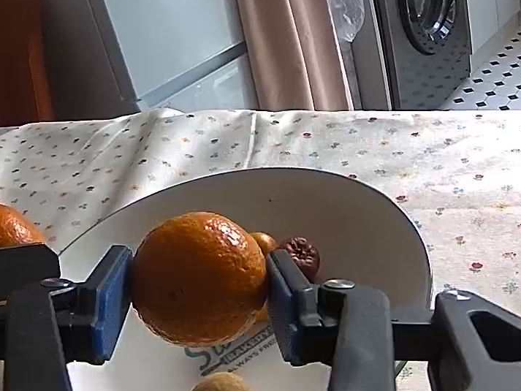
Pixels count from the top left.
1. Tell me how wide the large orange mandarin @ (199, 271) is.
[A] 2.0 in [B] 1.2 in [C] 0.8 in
[B] 1.2 in
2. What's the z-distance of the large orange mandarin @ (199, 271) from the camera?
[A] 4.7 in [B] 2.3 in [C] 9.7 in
[A] 4.7 in
